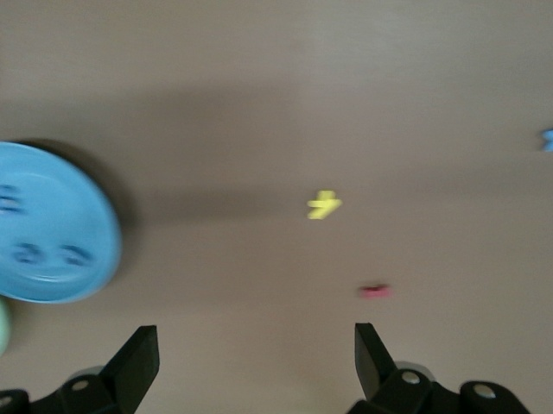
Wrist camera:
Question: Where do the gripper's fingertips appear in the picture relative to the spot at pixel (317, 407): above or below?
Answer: In the picture, the gripper's fingertips are above the spot at pixel (317, 407).

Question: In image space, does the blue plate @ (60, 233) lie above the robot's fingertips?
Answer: Yes.

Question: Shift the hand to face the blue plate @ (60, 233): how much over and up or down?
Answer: Shift 24.7 centimeters to the left and 0.3 centimeters up.

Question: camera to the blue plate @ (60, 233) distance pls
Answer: 39.6 centimeters from the camera.

